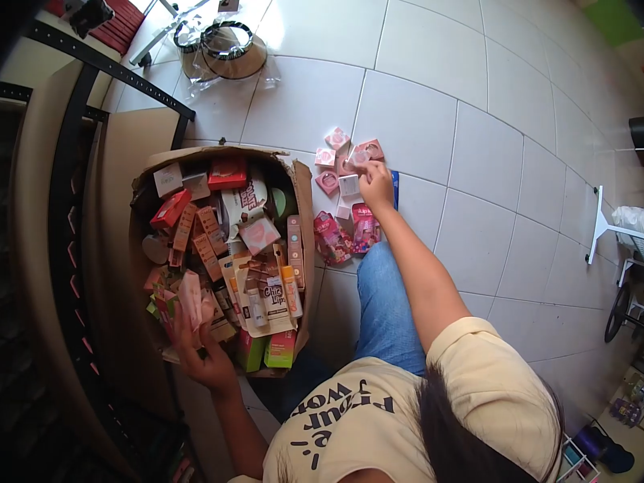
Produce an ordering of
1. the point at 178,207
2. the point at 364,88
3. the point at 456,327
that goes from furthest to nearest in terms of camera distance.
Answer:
the point at 364,88 → the point at 178,207 → the point at 456,327

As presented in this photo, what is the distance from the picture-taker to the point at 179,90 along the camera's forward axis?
58.5 centimetres

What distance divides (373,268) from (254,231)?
0.32 metres

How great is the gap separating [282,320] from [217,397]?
0.550 ft

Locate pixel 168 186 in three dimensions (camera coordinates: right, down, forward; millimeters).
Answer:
(-242, -87, 329)

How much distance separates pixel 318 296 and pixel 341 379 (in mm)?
387

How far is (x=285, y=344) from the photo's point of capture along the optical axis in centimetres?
36.0

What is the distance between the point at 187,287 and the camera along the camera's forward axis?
29.3 centimetres

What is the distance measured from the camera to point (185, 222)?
34.1 cm

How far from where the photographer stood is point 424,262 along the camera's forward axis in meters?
0.38

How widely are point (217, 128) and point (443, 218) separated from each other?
0.70m

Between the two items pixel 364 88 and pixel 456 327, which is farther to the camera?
pixel 364 88

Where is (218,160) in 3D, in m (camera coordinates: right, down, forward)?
(-0.166, -0.130, 0.358)

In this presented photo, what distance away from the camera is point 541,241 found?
2.148ft

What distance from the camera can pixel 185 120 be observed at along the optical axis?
1.911 ft

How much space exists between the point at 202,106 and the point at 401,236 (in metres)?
0.67

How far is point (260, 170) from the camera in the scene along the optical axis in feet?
1.27

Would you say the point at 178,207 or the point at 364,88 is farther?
the point at 364,88

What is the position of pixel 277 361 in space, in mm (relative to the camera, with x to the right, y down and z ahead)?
(-70, 184, 346)

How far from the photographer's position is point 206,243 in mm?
353

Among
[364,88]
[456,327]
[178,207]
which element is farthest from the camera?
[364,88]

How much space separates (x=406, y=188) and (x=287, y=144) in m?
0.35
